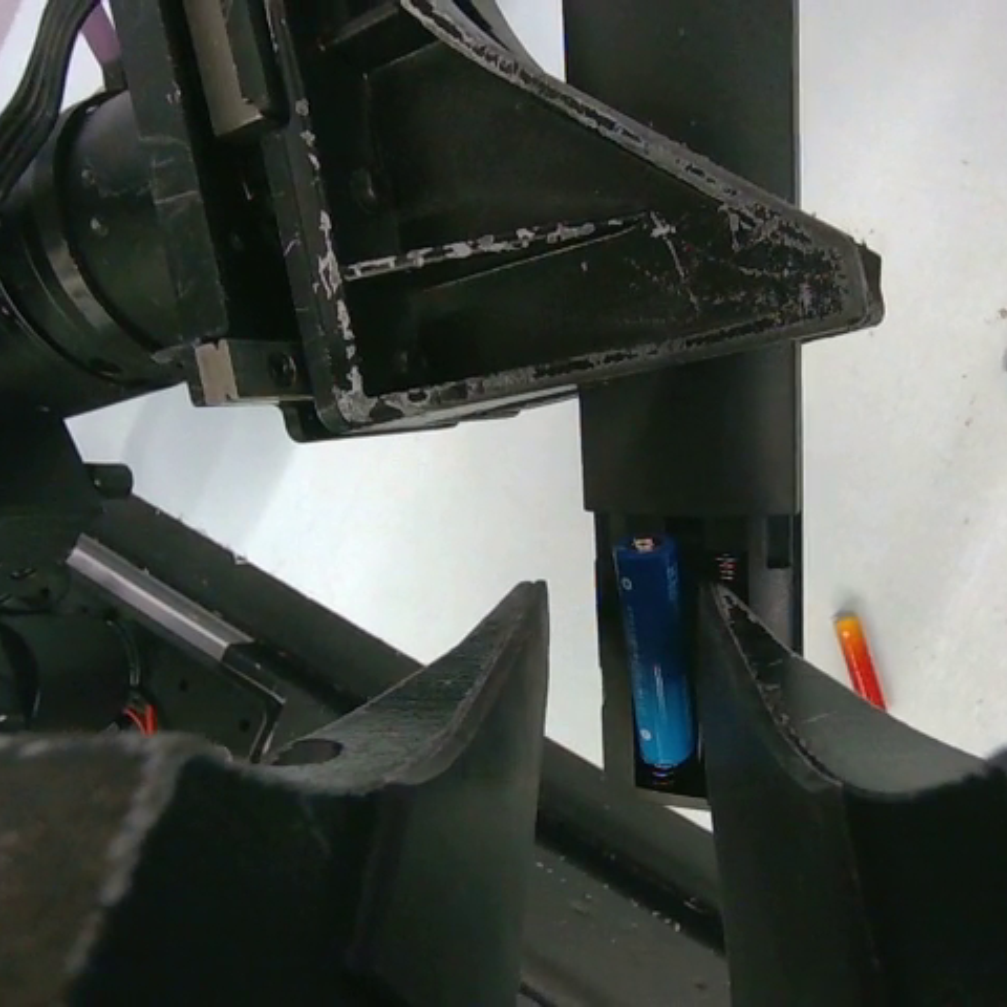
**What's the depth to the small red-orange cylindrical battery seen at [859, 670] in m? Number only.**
0.331

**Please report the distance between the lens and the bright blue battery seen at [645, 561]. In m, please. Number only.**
0.137

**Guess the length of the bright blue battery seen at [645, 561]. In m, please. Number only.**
0.041

